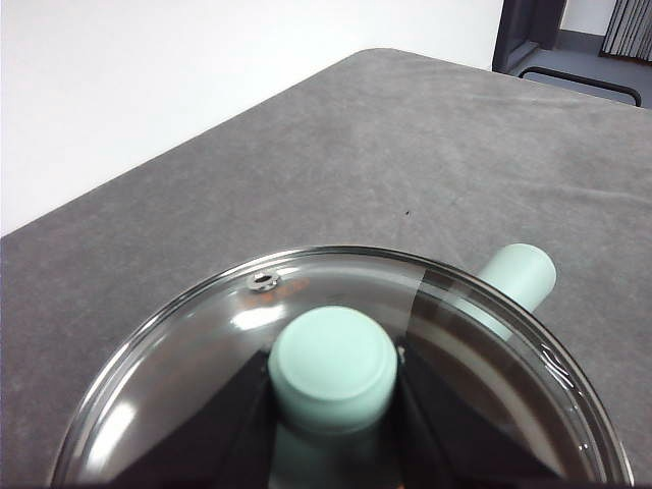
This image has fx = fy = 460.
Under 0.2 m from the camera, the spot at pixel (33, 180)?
nope
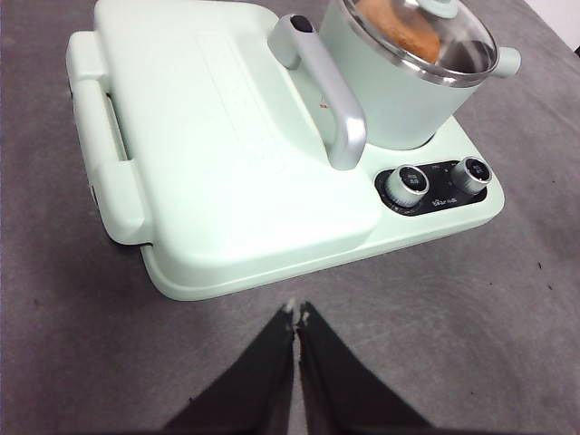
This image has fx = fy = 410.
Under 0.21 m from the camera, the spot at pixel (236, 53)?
nope
